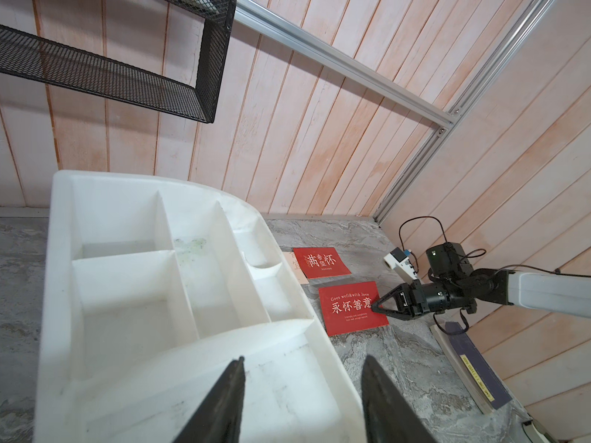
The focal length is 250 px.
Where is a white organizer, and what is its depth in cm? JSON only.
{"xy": [174, 291], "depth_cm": 17.0}
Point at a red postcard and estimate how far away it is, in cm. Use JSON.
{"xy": [346, 300], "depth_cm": 53.1}
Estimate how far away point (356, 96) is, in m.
0.58
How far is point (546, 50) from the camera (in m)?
0.59
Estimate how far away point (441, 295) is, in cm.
50.2
